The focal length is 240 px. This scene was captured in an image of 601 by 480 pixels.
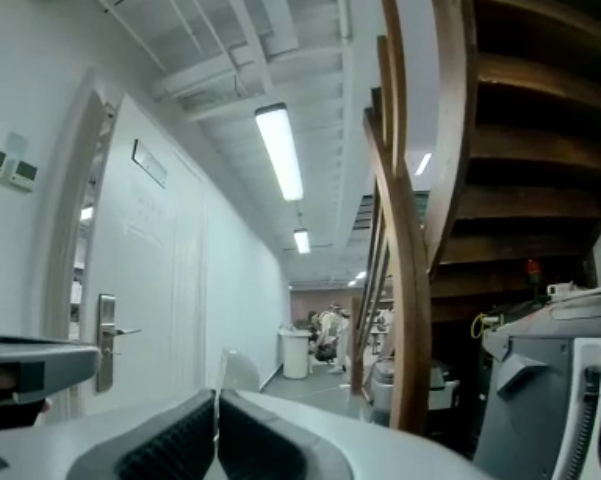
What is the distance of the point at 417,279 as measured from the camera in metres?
1.23

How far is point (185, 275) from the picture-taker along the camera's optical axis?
47.94 inches

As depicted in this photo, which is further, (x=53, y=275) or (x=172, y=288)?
(x=172, y=288)

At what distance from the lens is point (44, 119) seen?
45.7 centimetres

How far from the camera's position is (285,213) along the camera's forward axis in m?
3.40

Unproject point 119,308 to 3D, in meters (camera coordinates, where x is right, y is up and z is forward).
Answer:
(-0.626, -0.236, 0.641)

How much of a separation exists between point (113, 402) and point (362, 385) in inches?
119.73

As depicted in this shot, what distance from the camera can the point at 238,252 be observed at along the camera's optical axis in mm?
2253

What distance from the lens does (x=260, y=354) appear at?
2718mm

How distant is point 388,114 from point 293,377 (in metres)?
3.73

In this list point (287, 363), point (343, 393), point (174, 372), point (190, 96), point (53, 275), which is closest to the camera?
point (53, 275)

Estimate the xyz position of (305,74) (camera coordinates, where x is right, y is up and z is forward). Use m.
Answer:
(0.099, 1.107, 1.506)

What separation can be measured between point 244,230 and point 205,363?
1533mm

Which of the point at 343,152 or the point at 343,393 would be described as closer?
the point at 343,152

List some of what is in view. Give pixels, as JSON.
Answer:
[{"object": "wooden staircase", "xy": [457, 175]}, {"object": "scoop", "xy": [229, 369]}]

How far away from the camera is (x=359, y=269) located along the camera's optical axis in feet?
13.17

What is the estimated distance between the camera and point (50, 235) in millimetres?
458

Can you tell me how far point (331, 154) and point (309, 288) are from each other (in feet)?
8.12
